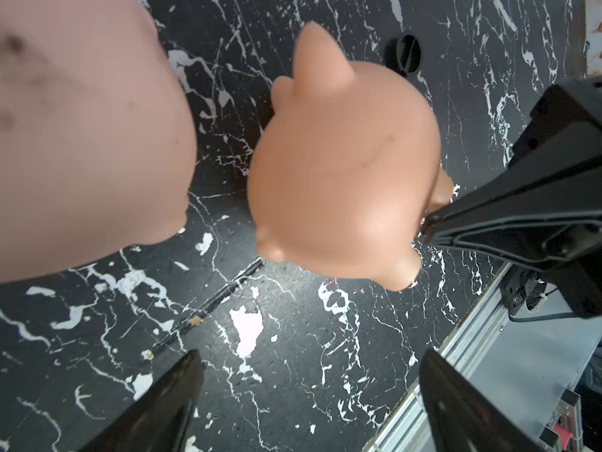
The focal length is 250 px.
Question: Of pixel x=240, y=371 and pixel x=524, y=213, which is a longer way from the camera?
Answer: Pixel x=240, y=371 is the more distant one.

Question: Tell me how far into the scene pixel x=571, y=195 sits, measured from the camera. Measure in centimeters. A rough figure will do.
Answer: 10 cm.

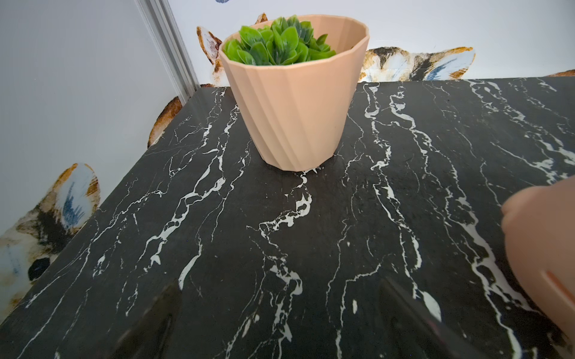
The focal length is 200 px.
Question: Of pixel x=377, y=87 and pixel x=252, y=105, which is a longer way from the camera?
Answer: Pixel x=377, y=87 is the more distant one.

Question: Tell me how far into the scene pixel x=73, y=94 sits, measured from the camera. Measure in centimeters. A rough figure will do.
Answer: 26 cm.

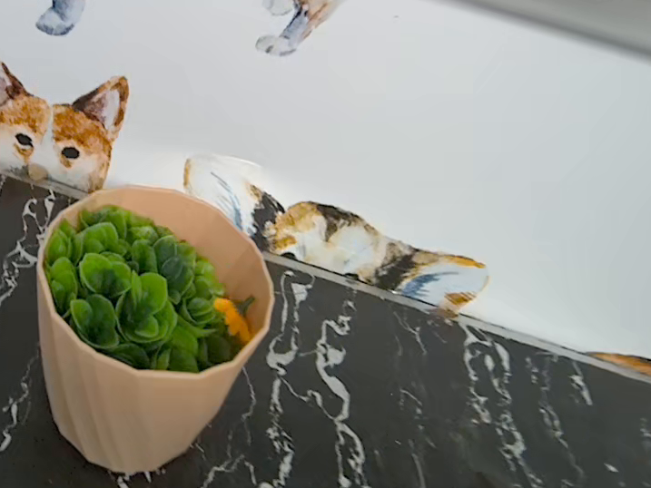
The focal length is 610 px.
Question: Of pixel x=455, y=201 and pixel x=107, y=27, which is a longer way from the camera?
Answer: Pixel x=455, y=201 is the more distant one.

Question: Tell me how far into the scene pixel x=230, y=25 sits, measured from the camera. Measure in centimeters. A rough figure will do.
Answer: 47 cm.

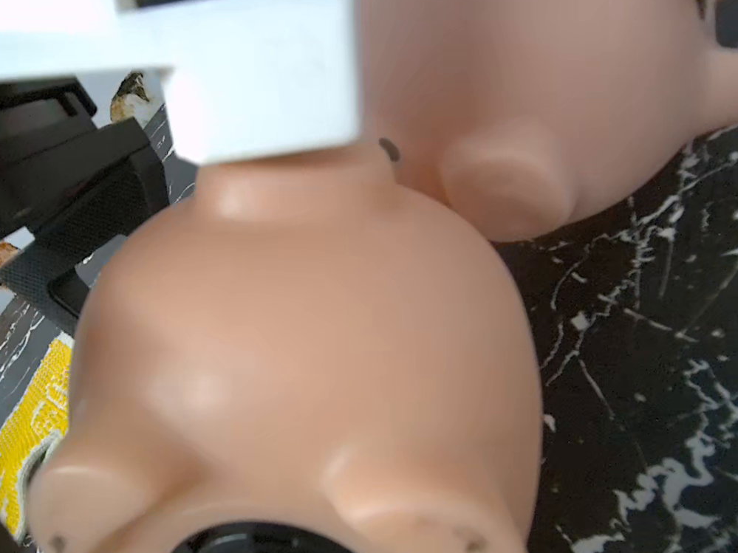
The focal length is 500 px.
Question: Of pixel x=280, y=119 and pixel x=714, y=64, which is a longer way from the camera?
Answer: Pixel x=714, y=64 is the more distant one.

Question: Tell me how far into the scene pixel x=542, y=455 sits, measured from the camera. Measure in centimeters. A rough figure will do.
Answer: 15 cm.

